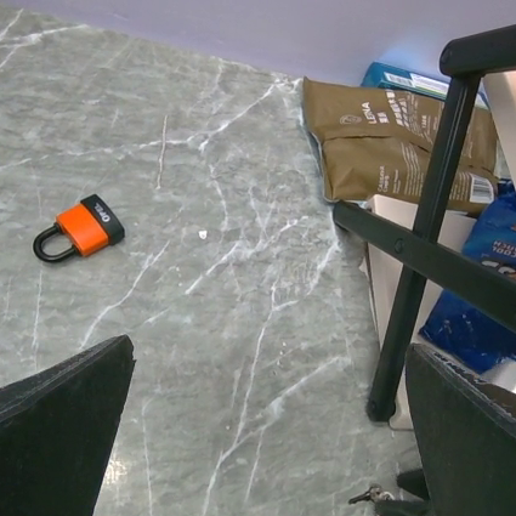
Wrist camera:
Question: If the orange-and-black padlock gets towed away from the middle of the image, which side goes last, left or right? Return JSON.
Answer: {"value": "right"}

Question: Would the orange-and-black padlock have to move rightward in the picture to reach its centre? Return JSON.
Answer: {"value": "yes"}

